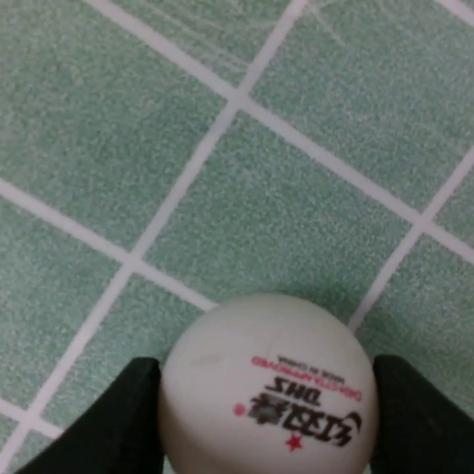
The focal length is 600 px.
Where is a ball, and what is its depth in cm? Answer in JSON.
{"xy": [268, 400], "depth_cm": 9.2}
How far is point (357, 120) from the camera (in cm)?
12.2
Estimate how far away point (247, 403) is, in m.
0.09
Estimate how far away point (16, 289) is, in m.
0.12
